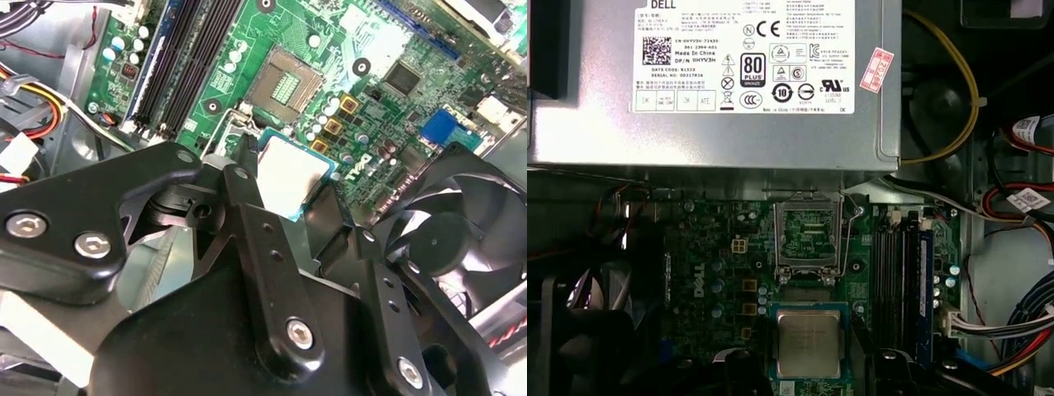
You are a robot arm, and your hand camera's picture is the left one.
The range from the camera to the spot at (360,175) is 263 millimeters.
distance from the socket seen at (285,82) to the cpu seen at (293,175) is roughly 99 millimeters
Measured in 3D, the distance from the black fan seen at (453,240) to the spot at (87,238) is 167 millimeters.
